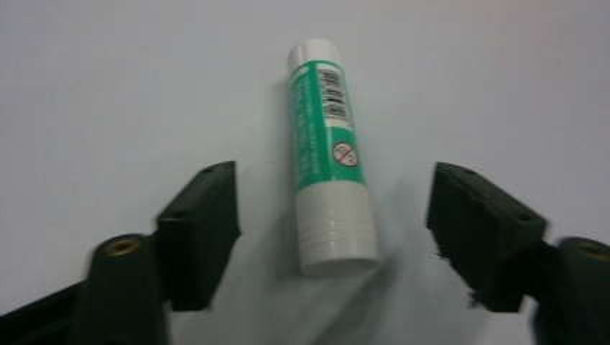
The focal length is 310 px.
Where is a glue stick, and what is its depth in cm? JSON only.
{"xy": [337, 237], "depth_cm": 9.4}
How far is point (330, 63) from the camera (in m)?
0.131
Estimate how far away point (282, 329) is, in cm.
10.2
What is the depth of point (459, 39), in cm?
17.6
